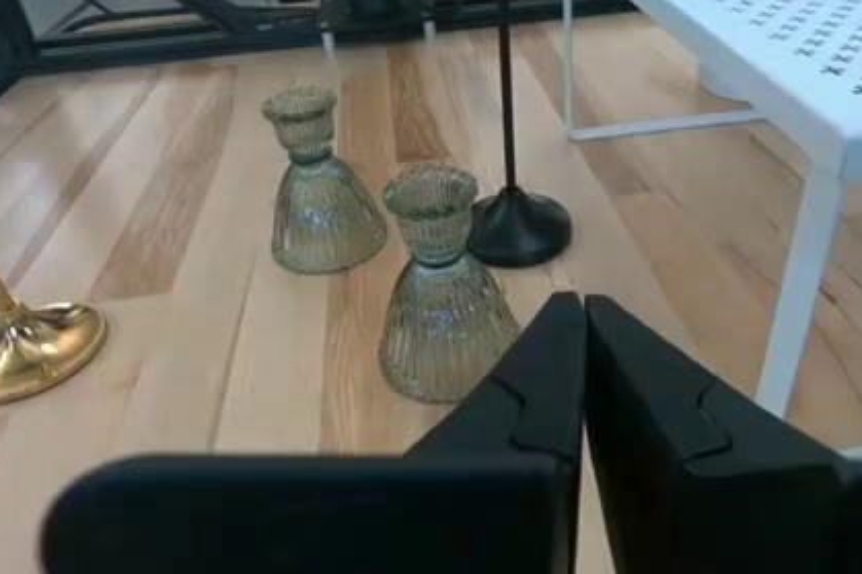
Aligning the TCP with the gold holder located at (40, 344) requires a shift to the left.
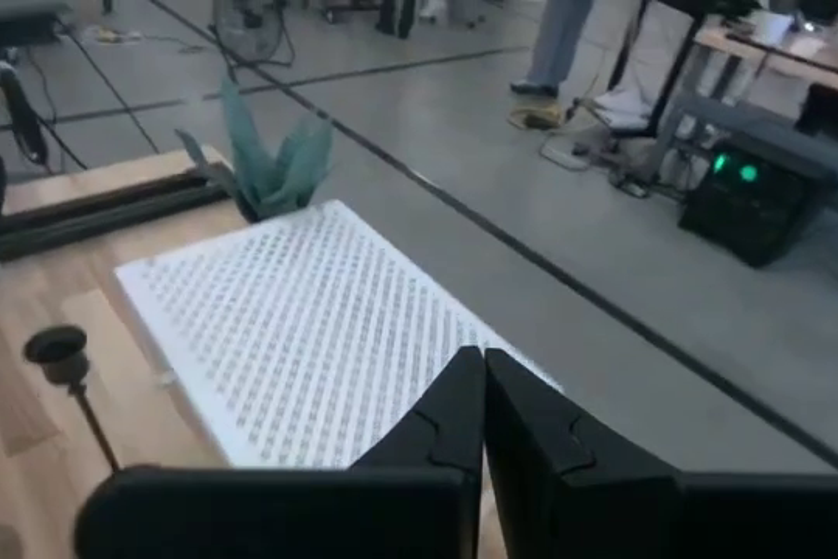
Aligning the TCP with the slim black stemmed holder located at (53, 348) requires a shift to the left.
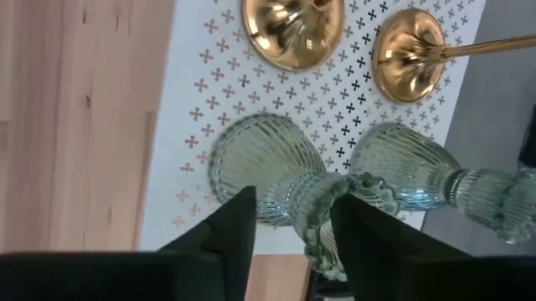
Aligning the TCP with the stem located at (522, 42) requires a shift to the right.
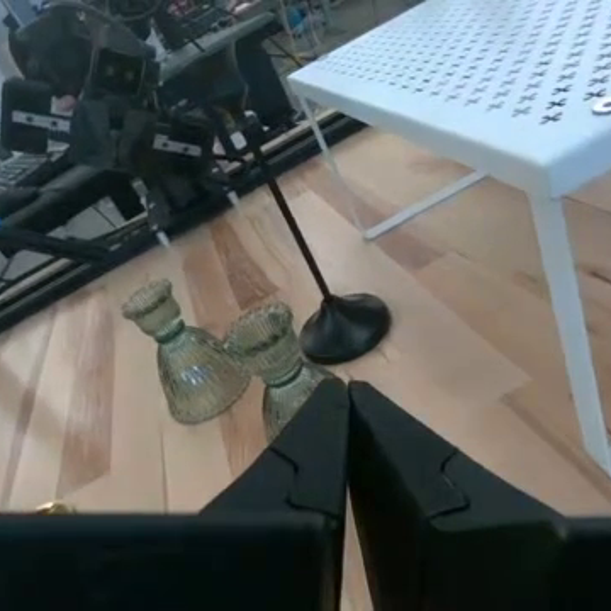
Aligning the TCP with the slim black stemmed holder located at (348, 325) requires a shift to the right.
